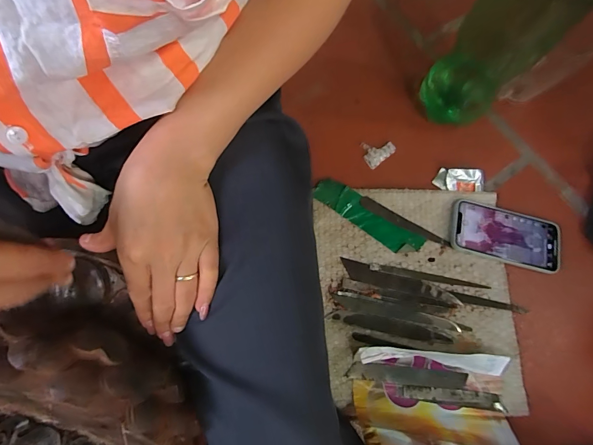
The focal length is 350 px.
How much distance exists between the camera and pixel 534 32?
0.427m

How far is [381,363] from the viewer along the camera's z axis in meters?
0.456

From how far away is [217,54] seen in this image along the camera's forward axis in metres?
0.265

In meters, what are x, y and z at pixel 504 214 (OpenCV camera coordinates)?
(0.302, -0.011, 0.524)

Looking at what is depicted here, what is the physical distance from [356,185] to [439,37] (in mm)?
337

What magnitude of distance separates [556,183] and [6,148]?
680mm

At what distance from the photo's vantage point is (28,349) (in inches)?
8.48

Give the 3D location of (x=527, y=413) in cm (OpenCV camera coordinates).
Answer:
(29.0, 24.1, 45.1)

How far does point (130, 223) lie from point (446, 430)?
425 mm

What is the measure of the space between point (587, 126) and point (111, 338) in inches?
29.82

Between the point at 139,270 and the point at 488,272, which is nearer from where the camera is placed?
the point at 139,270

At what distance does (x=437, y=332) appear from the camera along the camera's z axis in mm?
474

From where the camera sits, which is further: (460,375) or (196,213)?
(460,375)

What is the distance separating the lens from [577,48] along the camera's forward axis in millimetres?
499

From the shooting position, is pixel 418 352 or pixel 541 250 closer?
pixel 418 352

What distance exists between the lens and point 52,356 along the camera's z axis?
216mm

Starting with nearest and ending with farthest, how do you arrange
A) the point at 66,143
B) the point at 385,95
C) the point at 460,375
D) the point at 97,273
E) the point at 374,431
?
the point at 66,143 < the point at 97,273 < the point at 374,431 < the point at 460,375 < the point at 385,95

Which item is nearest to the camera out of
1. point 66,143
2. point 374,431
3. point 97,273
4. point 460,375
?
point 66,143

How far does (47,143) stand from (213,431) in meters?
0.248

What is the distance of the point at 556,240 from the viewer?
1.702ft

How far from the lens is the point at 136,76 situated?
0.787 ft

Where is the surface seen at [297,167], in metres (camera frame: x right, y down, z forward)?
(0.000, -0.052, 0.331)

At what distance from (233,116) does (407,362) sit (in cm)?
37.4
